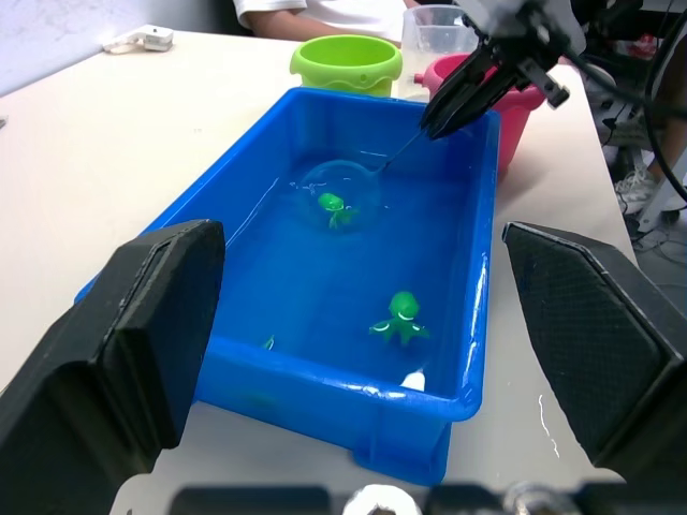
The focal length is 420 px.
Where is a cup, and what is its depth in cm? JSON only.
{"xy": [366, 54], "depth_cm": 45.4}
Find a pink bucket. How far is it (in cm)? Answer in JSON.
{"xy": [516, 120], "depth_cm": 33.2}
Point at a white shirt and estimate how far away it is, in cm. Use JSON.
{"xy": [361, 16], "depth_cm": 88.0}
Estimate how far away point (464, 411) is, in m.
0.15
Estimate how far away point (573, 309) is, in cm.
7.2
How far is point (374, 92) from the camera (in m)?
0.39
